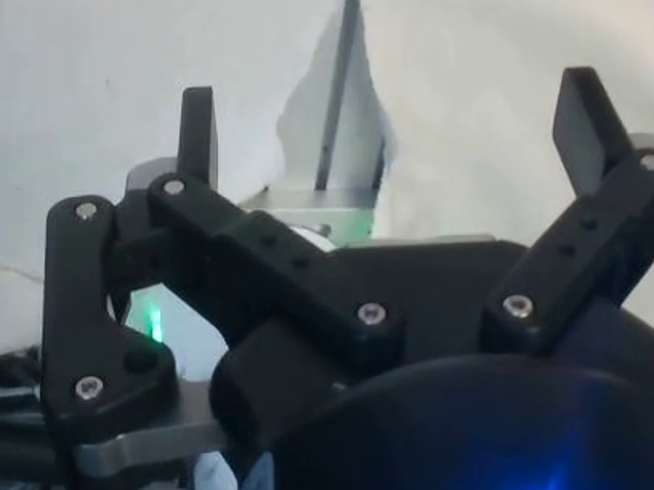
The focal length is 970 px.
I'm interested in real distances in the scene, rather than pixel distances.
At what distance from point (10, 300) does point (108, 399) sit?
563 millimetres

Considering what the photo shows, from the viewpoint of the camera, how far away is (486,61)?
1.997 ft

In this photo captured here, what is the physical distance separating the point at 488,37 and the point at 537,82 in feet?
0.170

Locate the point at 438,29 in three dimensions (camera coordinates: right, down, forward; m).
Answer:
(0.066, -0.128, 0.586)

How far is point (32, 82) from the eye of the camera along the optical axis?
0.562 m

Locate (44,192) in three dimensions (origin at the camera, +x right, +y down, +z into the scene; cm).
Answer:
(-18.3, -3.4, 62.0)

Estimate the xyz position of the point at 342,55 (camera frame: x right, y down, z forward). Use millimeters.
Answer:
(9, -114, 586)

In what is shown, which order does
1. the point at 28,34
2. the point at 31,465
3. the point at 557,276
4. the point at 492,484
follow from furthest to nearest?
1. the point at 31,465
2. the point at 28,34
3. the point at 557,276
4. the point at 492,484

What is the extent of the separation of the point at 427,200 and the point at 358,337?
0.546 meters

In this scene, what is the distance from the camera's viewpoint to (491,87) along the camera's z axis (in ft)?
2.044

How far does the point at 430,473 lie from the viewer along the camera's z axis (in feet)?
0.359

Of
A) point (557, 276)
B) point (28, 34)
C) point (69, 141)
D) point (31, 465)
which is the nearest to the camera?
point (557, 276)

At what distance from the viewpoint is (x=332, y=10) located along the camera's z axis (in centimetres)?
56.4

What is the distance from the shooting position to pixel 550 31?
1.976 ft

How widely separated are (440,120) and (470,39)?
2.33 inches

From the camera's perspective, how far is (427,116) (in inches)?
24.65

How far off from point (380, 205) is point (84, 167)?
0.197 meters

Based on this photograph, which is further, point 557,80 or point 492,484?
point 557,80

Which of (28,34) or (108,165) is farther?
(108,165)

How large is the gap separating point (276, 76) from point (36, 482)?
0.402 metres

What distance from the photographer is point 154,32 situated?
553 millimetres

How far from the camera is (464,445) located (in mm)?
112

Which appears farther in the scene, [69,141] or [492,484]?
[69,141]
